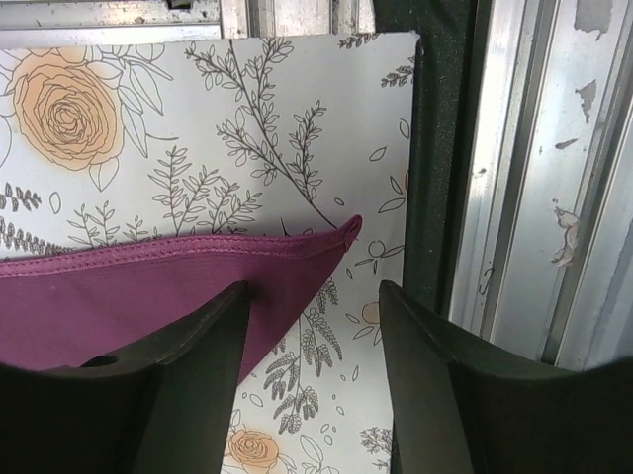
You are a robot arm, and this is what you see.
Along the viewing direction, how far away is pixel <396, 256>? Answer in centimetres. about 15.1 cm
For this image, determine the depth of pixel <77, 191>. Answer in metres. about 0.150 m
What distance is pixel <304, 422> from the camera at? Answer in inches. about 7.4 in
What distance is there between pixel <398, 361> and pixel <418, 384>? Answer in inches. about 0.9 in
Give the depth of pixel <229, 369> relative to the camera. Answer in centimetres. about 11.6 cm
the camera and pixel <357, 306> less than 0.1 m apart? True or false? false
